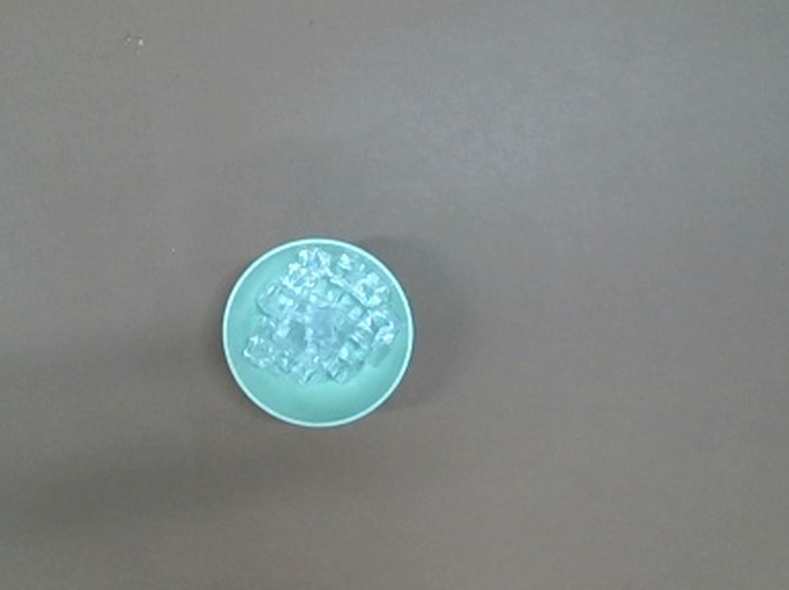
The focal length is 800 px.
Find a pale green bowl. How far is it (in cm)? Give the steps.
Pixel: (316, 406)
Opposite edges: (224, 331), (412, 331)
Size in the image = 412 - 224 = 188 px
True size ≈ 13.8 cm
Depth = focal length · true size / size in the image = 800 · 13.8 / 188 = 58.7 cm
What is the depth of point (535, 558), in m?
0.644
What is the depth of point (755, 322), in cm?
61.9
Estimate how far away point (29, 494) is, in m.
0.631
